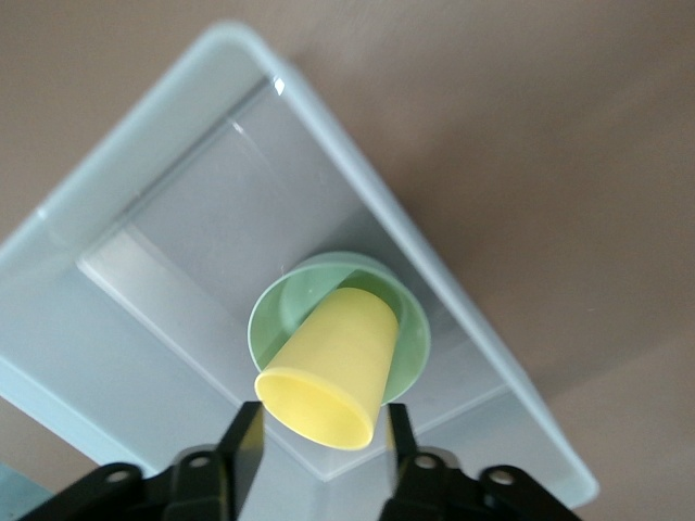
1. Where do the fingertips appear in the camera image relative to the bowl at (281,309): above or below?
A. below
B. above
A
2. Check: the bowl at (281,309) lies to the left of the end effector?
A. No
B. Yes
B
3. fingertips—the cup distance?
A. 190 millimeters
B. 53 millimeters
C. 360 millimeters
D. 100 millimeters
B
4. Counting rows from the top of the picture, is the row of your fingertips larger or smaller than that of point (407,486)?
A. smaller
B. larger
A
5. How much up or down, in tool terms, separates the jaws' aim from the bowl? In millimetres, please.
up 16 millimeters
